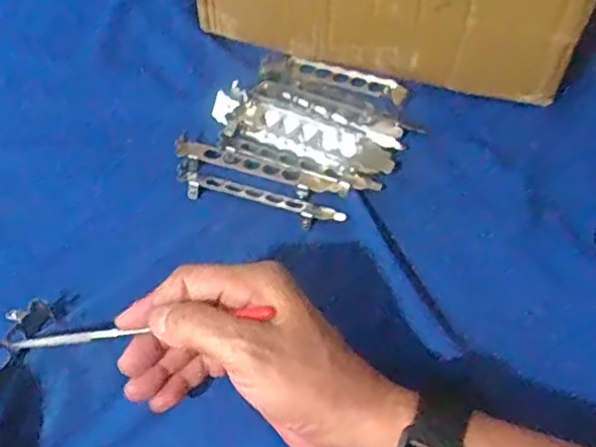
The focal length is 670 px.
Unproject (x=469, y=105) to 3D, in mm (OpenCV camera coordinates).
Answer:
(124, -86, 523)

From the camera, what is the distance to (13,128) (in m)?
0.506

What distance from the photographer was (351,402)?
1.039 ft

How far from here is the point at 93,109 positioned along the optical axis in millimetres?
512

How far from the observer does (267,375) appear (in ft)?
1.019

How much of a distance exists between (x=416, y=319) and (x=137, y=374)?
171 mm

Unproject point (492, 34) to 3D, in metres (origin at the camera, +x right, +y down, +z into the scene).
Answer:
(0.134, -0.132, 0.501)

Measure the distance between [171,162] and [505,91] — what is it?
0.259 m

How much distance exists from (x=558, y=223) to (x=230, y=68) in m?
0.268

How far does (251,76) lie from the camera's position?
533mm

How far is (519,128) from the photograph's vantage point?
0.519m

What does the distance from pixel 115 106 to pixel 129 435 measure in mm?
262

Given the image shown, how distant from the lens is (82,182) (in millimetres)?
474

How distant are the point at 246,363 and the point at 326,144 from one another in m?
0.228

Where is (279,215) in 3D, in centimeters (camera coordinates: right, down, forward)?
(-1.4, -0.5, 46.8)

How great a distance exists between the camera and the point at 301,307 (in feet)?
1.075

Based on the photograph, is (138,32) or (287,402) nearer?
(287,402)

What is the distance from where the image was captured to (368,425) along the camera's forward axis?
317 mm

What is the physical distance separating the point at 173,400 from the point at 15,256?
0.170 m

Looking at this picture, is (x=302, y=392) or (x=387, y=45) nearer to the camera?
(x=302, y=392)

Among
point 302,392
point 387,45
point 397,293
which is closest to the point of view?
point 302,392

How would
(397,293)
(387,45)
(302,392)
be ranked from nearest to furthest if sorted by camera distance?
1. (302,392)
2. (397,293)
3. (387,45)
